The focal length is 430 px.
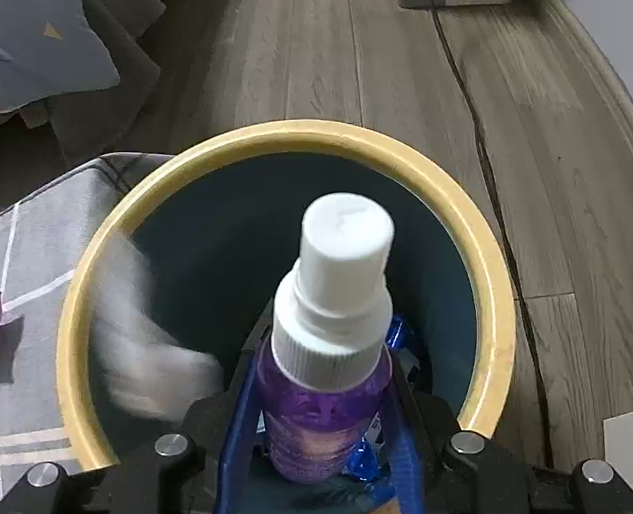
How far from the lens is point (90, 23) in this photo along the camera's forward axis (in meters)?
0.54

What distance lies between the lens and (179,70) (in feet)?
2.57

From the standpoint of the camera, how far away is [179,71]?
0.78 m

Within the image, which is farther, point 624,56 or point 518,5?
point 518,5

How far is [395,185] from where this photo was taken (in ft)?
0.82

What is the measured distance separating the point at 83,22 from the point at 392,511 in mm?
635

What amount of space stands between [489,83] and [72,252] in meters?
0.62

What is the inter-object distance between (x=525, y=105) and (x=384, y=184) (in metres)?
0.46

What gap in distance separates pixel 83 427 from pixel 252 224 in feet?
0.63

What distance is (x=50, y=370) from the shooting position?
10.32 inches

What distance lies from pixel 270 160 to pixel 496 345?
181 millimetres

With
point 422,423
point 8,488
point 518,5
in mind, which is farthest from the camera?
point 518,5

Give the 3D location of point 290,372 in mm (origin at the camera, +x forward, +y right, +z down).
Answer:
(86, -5, 24)

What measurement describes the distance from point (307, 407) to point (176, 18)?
108.2 cm

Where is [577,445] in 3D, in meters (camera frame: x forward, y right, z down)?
(0.360, 0.273, 0.197)

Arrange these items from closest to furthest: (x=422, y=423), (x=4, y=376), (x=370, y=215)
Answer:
(x=370, y=215) → (x=422, y=423) → (x=4, y=376)

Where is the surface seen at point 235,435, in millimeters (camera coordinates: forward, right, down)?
(83, -17, 37)

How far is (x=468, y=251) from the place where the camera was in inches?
8.24

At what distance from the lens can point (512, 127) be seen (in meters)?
0.56

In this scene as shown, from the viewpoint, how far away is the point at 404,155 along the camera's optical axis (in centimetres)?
23.7

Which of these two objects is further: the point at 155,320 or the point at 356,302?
the point at 155,320

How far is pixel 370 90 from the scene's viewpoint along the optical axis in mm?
643

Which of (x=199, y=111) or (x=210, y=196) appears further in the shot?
(x=199, y=111)
